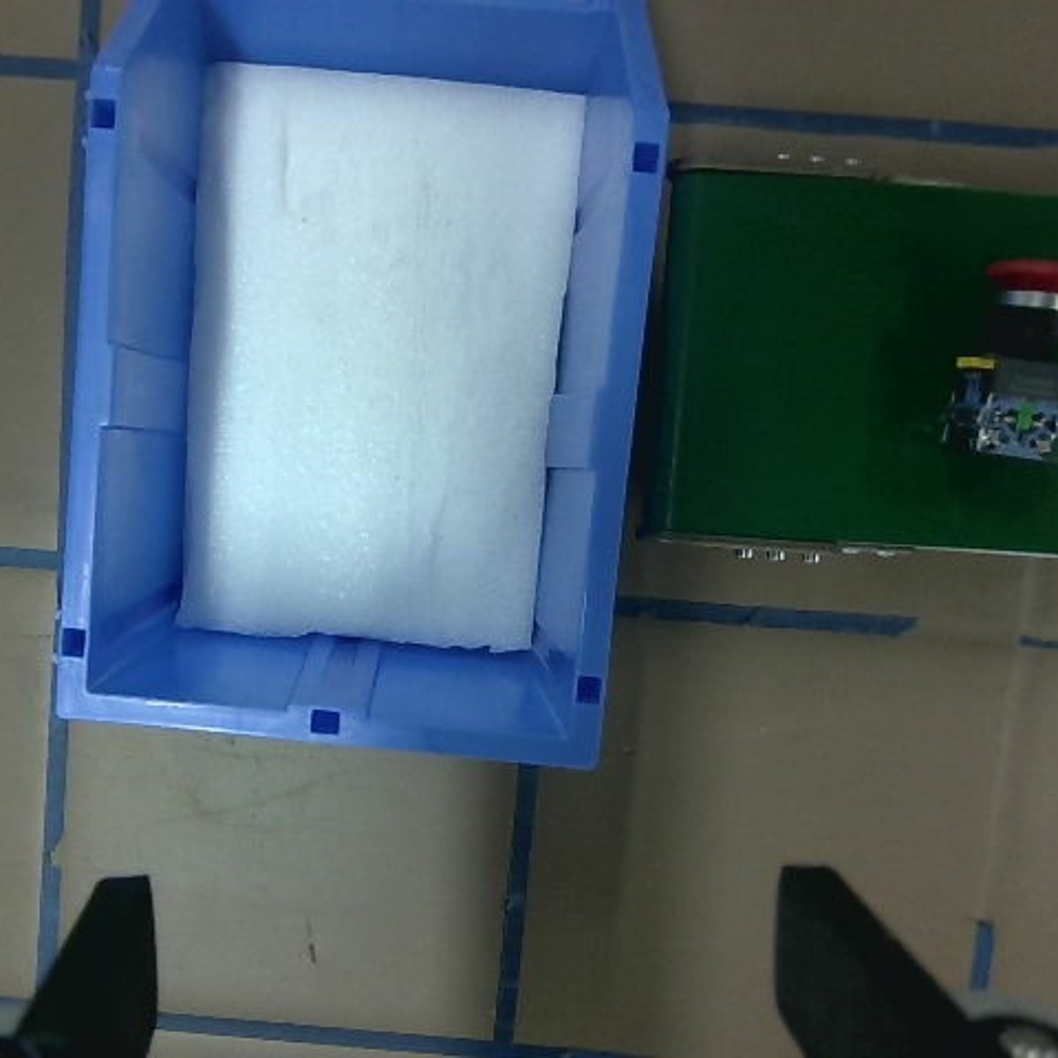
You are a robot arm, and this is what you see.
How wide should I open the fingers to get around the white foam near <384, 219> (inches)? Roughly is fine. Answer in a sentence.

The span of the white foam near <384, 219> from edge to edge is 7 inches.

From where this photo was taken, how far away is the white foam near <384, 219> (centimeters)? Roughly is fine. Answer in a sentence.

The white foam near <384, 219> lies at roughly 47 centimeters from the camera.

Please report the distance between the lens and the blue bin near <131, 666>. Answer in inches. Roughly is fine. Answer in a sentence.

In this image, the depth of the blue bin near <131, 666> is roughly 16 inches.

